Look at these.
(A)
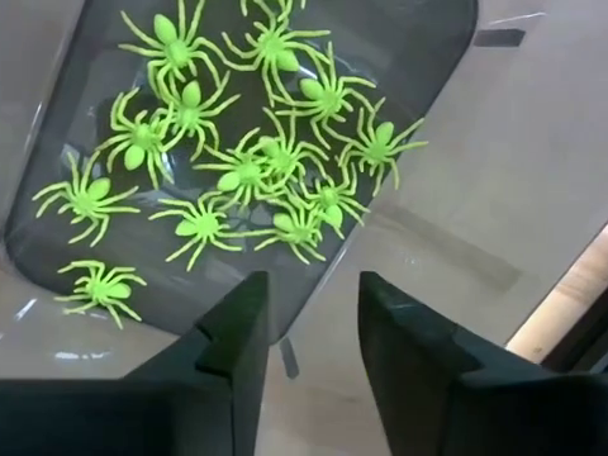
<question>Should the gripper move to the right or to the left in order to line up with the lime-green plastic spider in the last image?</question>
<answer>Left.</answer>
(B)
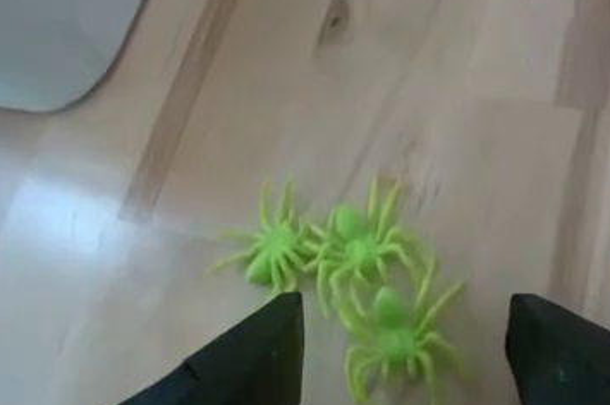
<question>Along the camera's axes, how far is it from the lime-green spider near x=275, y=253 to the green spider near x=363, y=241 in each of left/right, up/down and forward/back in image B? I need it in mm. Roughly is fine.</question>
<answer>19 mm right, 3 mm up, 6 mm back.</answer>
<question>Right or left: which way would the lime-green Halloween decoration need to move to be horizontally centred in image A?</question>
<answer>Right.</answer>
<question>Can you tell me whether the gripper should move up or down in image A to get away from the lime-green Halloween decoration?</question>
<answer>Down.</answer>
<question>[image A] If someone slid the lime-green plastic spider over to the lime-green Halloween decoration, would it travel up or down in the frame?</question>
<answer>Up.</answer>
